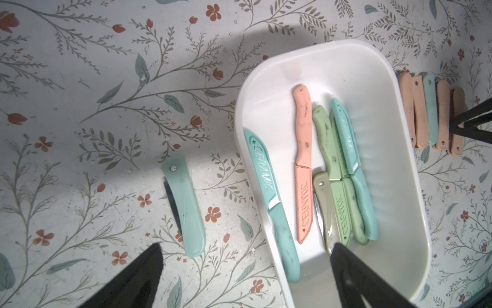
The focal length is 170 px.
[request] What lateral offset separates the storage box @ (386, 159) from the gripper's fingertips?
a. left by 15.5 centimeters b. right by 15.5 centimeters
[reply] b
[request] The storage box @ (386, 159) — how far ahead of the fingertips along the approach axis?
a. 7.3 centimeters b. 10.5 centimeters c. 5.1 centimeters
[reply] b
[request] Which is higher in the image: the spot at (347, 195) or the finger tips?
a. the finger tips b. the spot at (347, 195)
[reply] b
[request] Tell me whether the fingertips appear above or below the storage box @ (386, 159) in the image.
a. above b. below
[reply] b
